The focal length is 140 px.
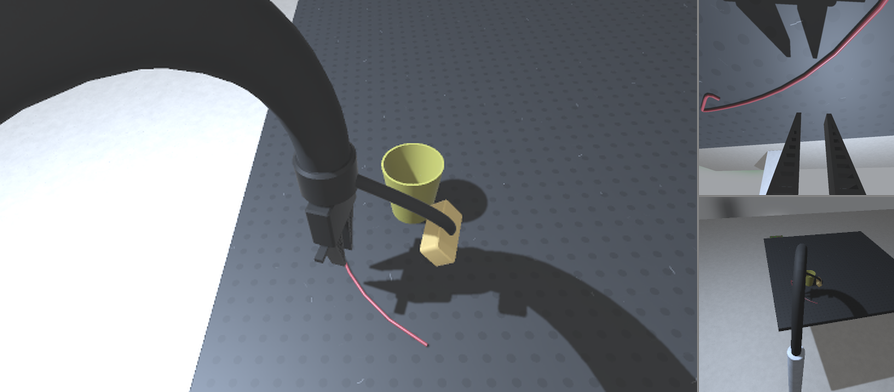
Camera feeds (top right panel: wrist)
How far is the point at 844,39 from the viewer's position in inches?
4.80

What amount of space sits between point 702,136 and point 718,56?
0.244 m

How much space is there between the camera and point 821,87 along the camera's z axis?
171 millimetres

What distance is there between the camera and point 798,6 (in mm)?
105

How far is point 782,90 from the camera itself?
174mm

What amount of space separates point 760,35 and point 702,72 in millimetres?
89

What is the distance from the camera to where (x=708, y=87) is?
18.5 cm

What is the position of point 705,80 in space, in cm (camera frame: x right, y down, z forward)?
(-11.0, -2.1, 17.6)

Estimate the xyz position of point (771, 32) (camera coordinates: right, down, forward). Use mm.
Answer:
(-21, -56, 123)

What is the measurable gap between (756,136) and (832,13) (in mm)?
266

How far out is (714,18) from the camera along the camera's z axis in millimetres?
118

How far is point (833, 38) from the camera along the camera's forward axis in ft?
0.402

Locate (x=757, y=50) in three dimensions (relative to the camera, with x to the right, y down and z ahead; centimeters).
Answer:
(-3.7, -4.5, 13.8)

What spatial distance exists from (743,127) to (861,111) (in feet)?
0.680

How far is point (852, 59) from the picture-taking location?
137 millimetres

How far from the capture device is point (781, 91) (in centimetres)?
18.2

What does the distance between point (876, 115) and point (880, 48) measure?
121mm
